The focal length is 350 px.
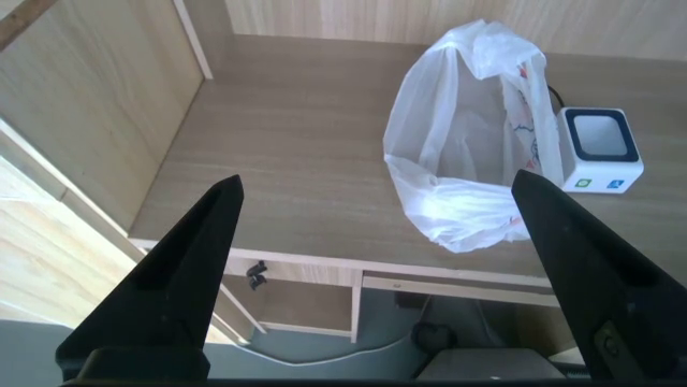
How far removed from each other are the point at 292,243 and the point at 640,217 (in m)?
0.487

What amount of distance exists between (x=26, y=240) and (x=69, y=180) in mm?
177

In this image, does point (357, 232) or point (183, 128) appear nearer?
point (357, 232)

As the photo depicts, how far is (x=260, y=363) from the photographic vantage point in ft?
3.367

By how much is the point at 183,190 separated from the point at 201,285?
17.74 inches

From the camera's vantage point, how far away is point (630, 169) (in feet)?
1.554

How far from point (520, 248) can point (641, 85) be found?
1.497 ft

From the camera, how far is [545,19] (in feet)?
2.072

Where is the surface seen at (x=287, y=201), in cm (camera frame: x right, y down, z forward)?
(-8.0, 0.2, 49.7)

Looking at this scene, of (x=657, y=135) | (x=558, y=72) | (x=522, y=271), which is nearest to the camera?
(x=522, y=271)

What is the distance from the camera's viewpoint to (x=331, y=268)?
0.516m

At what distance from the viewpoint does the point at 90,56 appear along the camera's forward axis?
379 mm

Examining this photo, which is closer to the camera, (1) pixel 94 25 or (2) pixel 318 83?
(1) pixel 94 25

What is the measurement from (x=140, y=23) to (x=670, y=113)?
847mm

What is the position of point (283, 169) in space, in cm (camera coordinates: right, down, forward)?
(-9.0, -4.6, 52.7)

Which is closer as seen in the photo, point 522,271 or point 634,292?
point 634,292

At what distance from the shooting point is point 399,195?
1.546 feet

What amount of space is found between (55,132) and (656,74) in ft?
3.097

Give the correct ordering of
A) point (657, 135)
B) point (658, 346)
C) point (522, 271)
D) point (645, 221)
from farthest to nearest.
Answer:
point (657, 135)
point (645, 221)
point (522, 271)
point (658, 346)

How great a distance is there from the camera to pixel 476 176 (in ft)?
1.674

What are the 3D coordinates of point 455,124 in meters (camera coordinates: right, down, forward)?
(0.174, -0.119, 0.547)

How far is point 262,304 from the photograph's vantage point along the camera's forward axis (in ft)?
3.239

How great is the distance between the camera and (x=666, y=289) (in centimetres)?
7.4
